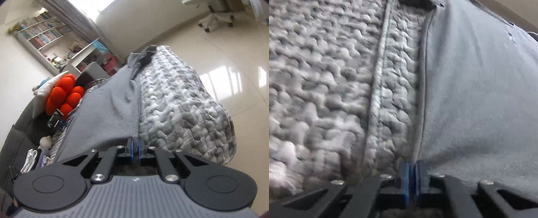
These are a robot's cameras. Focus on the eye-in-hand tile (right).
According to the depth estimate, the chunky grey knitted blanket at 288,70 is 23 centimeters from the camera.
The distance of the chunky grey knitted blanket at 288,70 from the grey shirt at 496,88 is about 28 centimeters.
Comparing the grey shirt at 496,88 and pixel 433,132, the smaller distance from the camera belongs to pixel 433,132.
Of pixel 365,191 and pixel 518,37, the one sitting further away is pixel 518,37.
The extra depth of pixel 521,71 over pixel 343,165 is 19 centimeters.
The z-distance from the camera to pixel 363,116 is 21 centimeters.
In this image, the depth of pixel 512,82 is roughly 33 centimeters.
